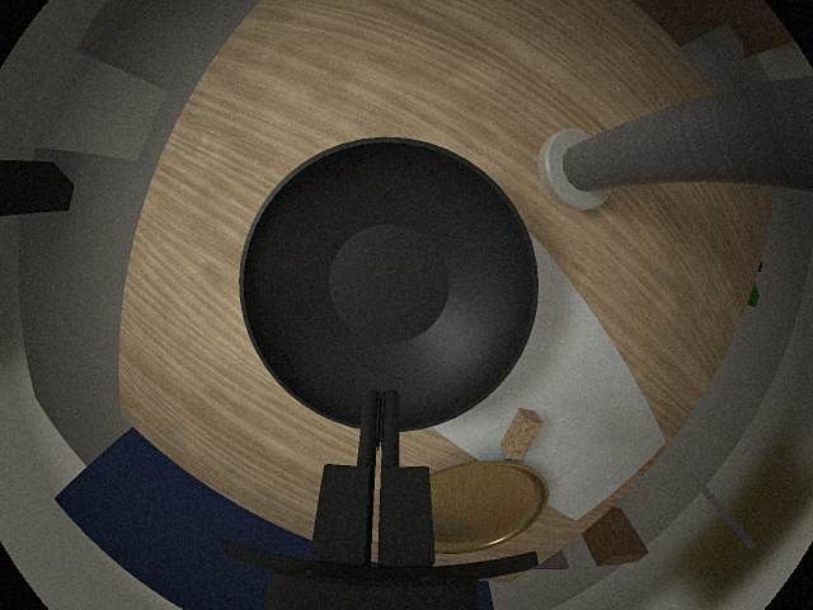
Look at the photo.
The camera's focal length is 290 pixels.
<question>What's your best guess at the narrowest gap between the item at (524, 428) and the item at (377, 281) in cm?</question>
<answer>9.5</answer>
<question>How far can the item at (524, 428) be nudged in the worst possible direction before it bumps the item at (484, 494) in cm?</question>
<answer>1.6</answer>
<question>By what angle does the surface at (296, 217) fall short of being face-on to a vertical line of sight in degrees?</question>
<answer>46</answer>
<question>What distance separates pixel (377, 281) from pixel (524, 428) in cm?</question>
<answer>23.7</answer>
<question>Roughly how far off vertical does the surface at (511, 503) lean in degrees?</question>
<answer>90</answer>
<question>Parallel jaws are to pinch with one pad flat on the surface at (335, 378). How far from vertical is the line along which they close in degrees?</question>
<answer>44</answer>
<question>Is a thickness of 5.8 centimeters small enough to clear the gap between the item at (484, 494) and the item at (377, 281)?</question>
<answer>Yes</answer>
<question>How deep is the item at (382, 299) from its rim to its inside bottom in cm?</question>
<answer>6.5</answer>
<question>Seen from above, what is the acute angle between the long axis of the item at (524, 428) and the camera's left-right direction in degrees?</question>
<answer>75</answer>
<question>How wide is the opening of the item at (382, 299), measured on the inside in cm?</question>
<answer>24.8</answer>
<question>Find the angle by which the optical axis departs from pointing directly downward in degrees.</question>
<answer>14</answer>
